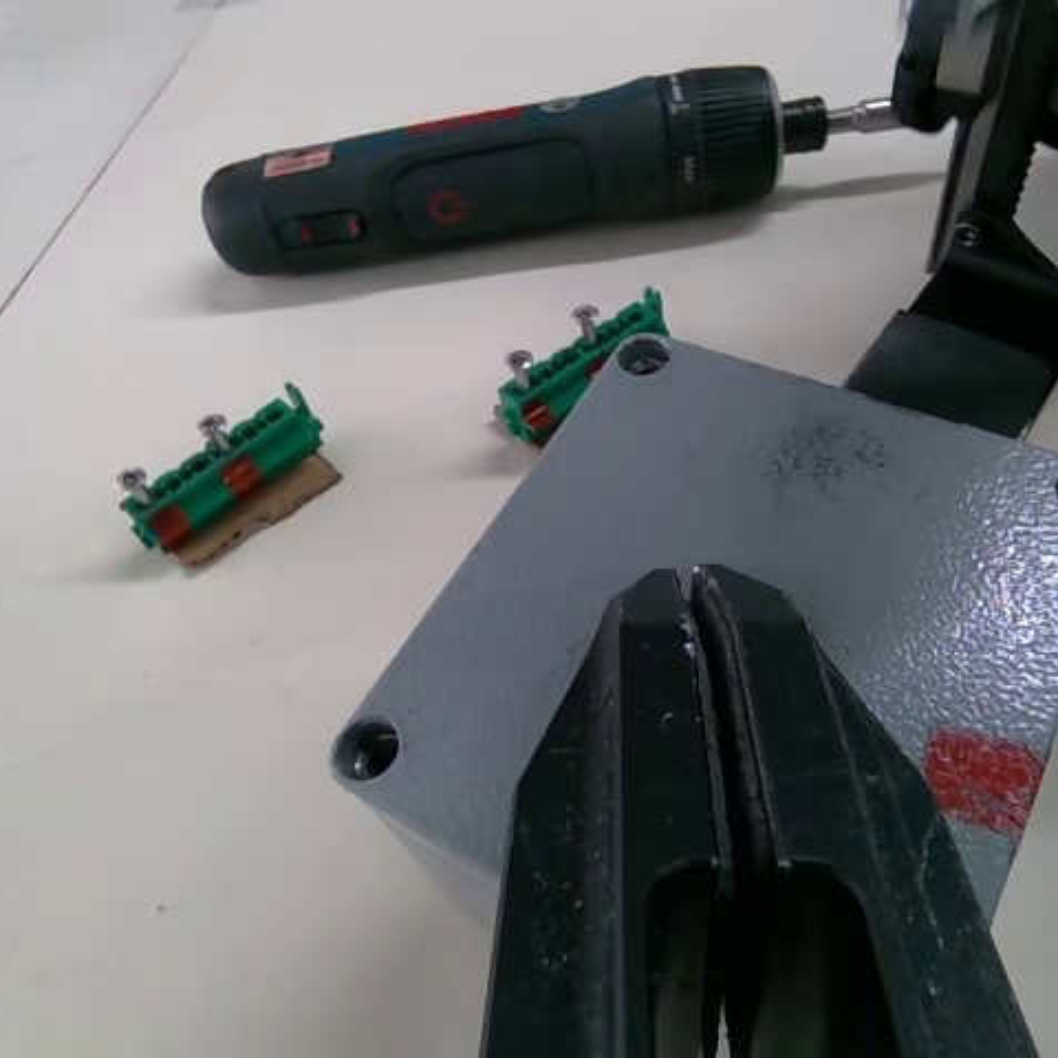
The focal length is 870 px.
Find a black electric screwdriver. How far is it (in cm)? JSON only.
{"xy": [693, 142], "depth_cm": 24.3}
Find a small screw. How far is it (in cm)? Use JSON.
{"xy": [212, 428], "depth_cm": 19.6}
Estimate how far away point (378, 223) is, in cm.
25.3
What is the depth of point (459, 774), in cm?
10.2
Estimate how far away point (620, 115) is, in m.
0.24
